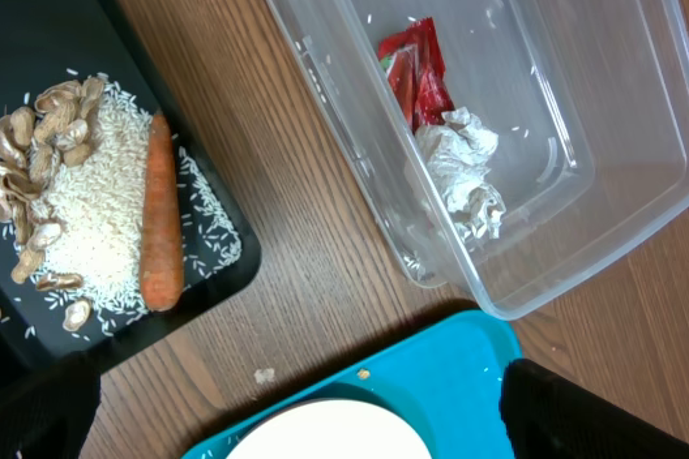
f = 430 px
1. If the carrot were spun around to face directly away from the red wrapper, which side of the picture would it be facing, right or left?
Left.
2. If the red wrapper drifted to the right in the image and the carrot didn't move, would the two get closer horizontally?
No.
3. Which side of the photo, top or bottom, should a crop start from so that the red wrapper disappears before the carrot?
Top.
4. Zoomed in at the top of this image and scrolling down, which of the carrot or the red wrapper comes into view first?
The red wrapper.
